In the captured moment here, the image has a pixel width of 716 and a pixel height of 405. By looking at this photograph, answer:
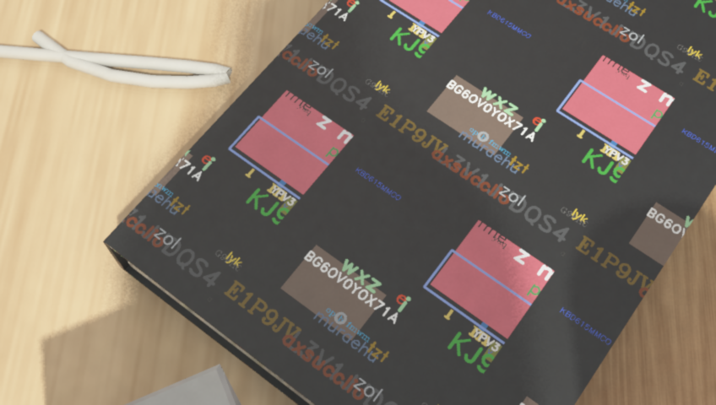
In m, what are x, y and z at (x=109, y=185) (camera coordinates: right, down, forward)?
(-0.075, -0.005, 0.265)

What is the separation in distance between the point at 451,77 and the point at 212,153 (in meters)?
0.07

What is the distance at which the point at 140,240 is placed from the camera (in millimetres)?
235

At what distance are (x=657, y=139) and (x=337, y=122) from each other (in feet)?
0.30

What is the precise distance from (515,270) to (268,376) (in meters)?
0.07

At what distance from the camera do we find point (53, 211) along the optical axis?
26.1 cm

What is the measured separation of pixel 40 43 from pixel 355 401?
0.510 ft

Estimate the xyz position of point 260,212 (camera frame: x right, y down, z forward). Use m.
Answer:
(-0.027, 0.003, 0.239)

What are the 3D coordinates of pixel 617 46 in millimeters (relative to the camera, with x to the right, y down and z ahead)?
(78, -47, 263)

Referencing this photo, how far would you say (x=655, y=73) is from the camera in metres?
0.26

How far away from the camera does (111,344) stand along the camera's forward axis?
0.24 metres

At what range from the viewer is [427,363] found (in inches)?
8.78

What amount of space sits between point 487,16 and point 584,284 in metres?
0.09

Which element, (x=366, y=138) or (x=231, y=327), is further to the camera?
(x=366, y=138)

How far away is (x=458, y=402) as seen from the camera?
0.719 ft

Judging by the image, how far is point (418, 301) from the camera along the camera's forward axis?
0.23m

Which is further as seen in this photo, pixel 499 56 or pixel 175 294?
pixel 499 56

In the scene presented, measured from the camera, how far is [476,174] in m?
0.24

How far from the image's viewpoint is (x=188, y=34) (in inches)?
11.30

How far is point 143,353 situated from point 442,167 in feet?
0.32

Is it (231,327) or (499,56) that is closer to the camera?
(231,327)
